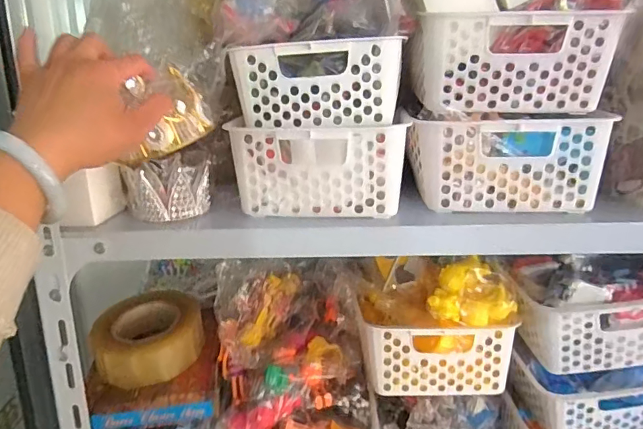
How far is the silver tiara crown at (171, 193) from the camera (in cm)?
51.3
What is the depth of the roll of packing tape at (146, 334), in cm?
60.2
